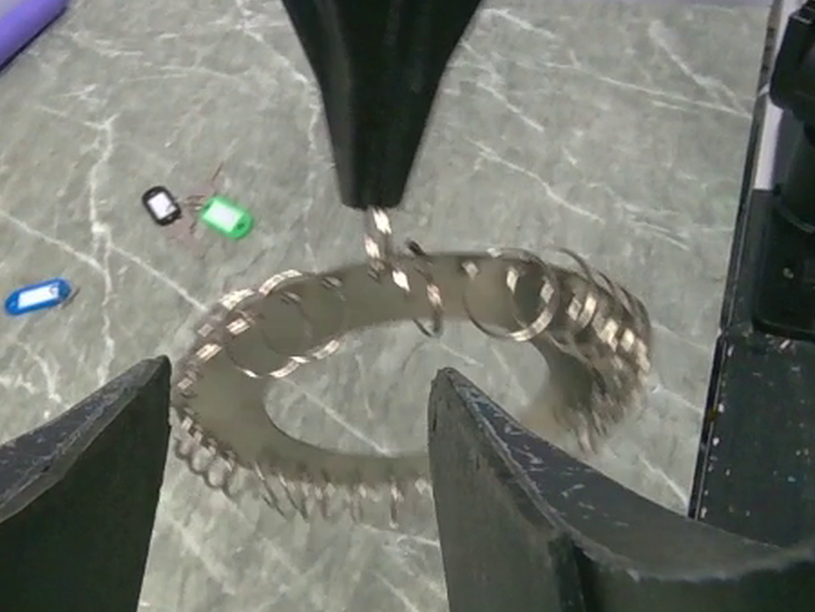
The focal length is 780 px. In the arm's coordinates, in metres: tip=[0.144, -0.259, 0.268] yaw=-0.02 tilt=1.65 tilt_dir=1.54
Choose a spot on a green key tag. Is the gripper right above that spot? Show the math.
Green key tag: at (227, 219)
Where the gripper would land: below the image
Gap right in the image ≈ -0.117 m
Gap up in the image ≈ 0.340 m
Image right, in the arm's axes = (cos(yaw), sin(yaw)) = (cos(-0.02), sin(-0.02)) = (1.000, -0.020)
Image up, in the arm's axes = (-sin(yaw), cos(yaw)) = (0.020, 1.000)
Move = gap right * image right + gap up * image up = -0.117 * (1.000, -0.020) + 0.340 * (0.020, 1.000) = (-0.110, 0.342) m
Goal = tip + move = (0.144, -0.259) + (-0.110, 0.342) = (0.034, 0.083) m
Distance to move = sqrt((-0.110)^2 + 0.342^2) = 0.359 m
Lined up (within 0.02 m)? 0.359 >= 0.02, so no
